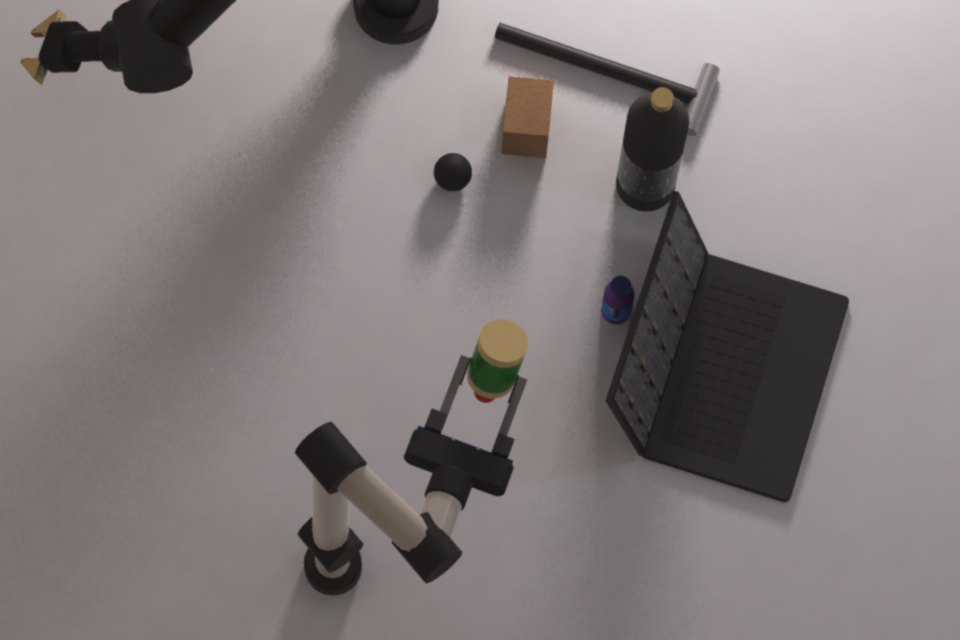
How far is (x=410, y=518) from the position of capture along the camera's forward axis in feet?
11.982

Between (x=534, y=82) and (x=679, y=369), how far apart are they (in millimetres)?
471

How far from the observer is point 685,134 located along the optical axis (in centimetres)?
408.1

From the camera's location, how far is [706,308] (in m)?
4.229

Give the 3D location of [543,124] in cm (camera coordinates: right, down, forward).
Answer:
(9.2, -28.4, 424.6)

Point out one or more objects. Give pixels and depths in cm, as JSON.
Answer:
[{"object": "bottle", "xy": [496, 359], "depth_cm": 376.4}, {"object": "box", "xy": [527, 117], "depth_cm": 425.0}]

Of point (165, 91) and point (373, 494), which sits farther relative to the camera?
point (165, 91)

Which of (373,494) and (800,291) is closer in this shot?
(373,494)

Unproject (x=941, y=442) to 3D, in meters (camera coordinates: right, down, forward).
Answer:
(0.660, 0.175, 4.182)

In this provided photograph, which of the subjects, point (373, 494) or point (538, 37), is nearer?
point (373, 494)

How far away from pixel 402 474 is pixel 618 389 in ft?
1.169

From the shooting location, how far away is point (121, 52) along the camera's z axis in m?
4.098

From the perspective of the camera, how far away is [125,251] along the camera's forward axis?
13.954 ft

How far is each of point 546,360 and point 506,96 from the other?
1.284 feet

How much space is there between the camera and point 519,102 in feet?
13.968

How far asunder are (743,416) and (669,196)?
0.348 m

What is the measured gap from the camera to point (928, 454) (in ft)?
13.698

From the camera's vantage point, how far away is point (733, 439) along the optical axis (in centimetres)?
416.3
